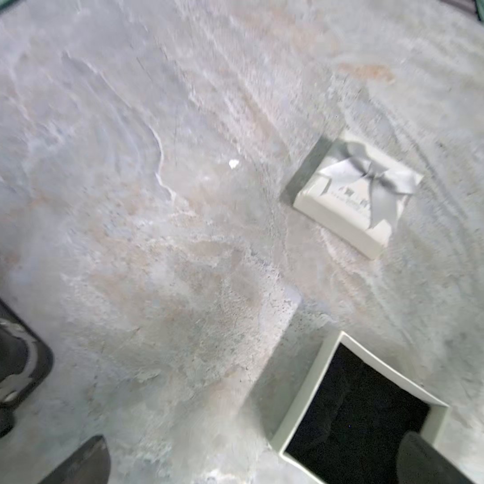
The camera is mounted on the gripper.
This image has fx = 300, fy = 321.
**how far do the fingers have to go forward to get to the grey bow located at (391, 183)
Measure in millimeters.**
166 millimeters

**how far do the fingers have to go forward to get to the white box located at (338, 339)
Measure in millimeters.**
82 millimeters

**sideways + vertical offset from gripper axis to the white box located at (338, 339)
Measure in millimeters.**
right by 51 millimeters / down by 27 millimeters

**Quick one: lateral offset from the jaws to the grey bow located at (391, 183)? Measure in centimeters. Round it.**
right by 10 centimeters

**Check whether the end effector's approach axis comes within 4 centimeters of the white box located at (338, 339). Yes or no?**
no

